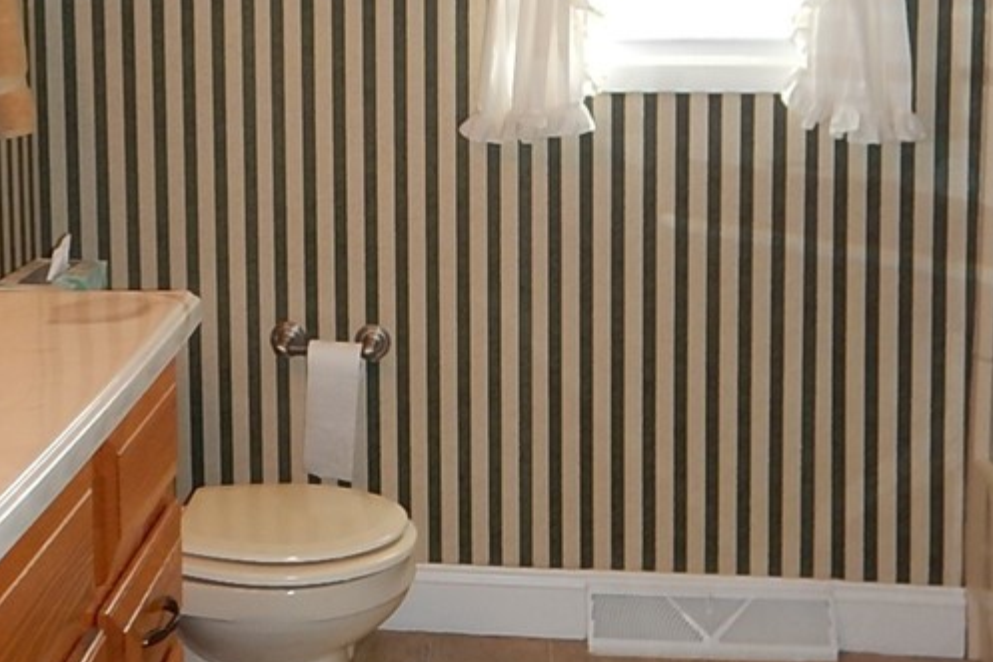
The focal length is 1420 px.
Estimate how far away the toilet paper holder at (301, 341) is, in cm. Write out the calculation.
Edges: (269, 339), (393, 344)
Real size ≈ 24.1 cm
Apparent size = √((393 - 269)² + (344 - 339)²) = 124 px
Depth = focal length × real size / apparent size = 1420 × 24.1 / 124 = 276.0 cm
